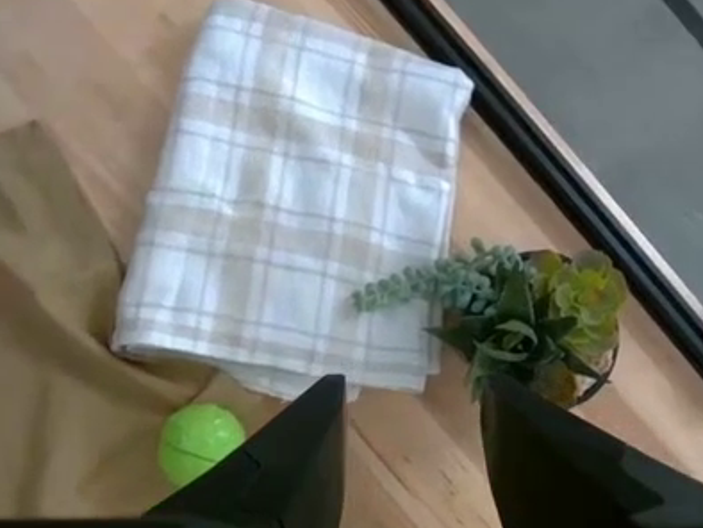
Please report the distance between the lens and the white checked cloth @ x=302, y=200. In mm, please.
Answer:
The depth is 386 mm.
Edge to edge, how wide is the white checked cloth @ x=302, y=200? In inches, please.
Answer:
Just about 7.8 in.
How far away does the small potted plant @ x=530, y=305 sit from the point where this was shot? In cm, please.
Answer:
The camera is 32.7 cm from the small potted plant @ x=530, y=305.
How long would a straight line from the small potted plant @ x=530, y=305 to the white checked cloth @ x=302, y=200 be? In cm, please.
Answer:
They're about 16.3 cm apart.
